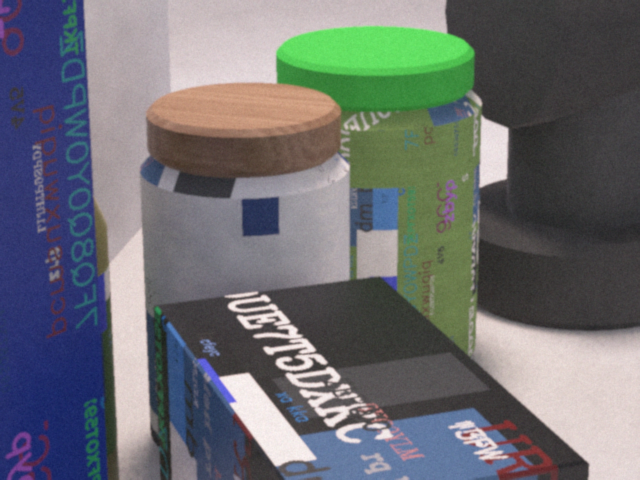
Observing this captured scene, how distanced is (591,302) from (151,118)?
0.690ft

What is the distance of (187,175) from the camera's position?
52.6cm

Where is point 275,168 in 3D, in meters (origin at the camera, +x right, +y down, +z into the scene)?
(-0.013, -0.021, 0.520)

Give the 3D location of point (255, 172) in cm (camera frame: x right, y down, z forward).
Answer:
(-1.9, -2.0, 51.9)

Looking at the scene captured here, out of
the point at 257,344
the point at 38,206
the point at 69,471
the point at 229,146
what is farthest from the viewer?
the point at 229,146

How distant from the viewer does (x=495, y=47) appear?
66.4 cm

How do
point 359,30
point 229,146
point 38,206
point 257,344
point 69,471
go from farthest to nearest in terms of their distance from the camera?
point 359,30 > point 229,146 > point 257,344 > point 69,471 > point 38,206

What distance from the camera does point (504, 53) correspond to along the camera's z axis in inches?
25.96

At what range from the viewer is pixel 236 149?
0.517 m

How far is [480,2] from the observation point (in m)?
0.668

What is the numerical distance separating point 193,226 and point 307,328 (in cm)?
6.3

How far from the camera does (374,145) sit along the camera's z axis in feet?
1.914

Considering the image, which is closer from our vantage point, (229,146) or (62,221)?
(62,221)

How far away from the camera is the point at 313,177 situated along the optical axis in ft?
1.736

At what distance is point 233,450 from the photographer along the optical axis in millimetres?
434

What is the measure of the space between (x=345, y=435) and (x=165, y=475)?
0.354 ft

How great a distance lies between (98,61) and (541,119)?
185 mm

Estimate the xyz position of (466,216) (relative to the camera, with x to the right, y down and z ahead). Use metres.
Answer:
(0.051, -0.008, 0.610)

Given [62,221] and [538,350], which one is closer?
[62,221]

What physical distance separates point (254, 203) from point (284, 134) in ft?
0.073

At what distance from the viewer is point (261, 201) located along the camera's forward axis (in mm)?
520

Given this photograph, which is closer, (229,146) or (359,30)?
(229,146)

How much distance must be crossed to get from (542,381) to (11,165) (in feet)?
0.977
